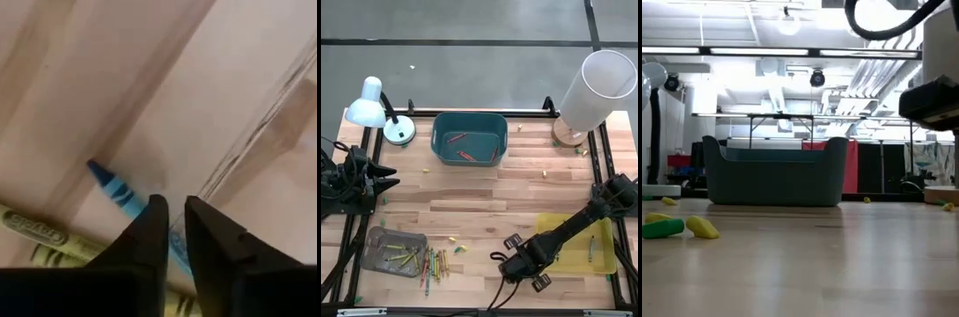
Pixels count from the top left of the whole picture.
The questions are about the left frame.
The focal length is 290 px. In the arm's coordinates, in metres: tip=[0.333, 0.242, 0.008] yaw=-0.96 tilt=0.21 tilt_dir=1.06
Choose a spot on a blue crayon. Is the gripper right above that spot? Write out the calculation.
Blue crayon: pixel (116, 187)
Going straight down, the gripper lands at: (179, 196)
Offset right in the picture ≈ -0.027 m
Offset up in the picture ≈ 0.005 m
Picture right, in the arm's axes = (cos(yaw), sin(yaw)) = (cos(-0.96), sin(-0.96)) = (0.574, -0.819)
Picture up, in the arm's axes = (-sin(yaw), cos(yaw)) = (0.819, 0.574)
Move = offset right × picture right + offset up × picture up = -0.027 × (0.574, -0.819) + 0.005 × (0.819, 0.574) = (-0.011, 0.025) m
Goal = tip + move = (0.333, 0.242) + (-0.011, 0.025) = (0.322, 0.267) m
Length of the move = √((-0.011)² + 0.025²) = 0.027 m
Lined up (within 0.02 m)? 0.027 ≥ 0.02, so no
